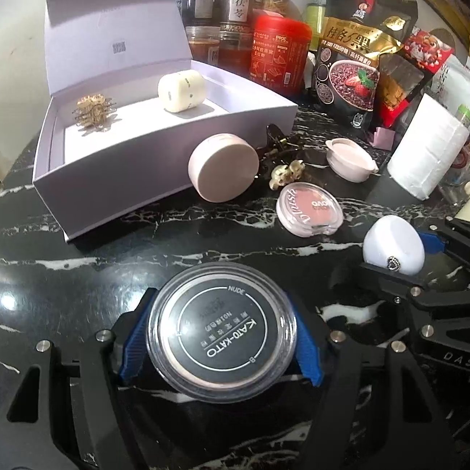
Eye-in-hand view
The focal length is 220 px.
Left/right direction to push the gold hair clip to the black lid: right.
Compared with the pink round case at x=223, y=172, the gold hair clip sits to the left in the photo.
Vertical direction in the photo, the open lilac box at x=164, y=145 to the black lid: down.
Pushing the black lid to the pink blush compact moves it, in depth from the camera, farther
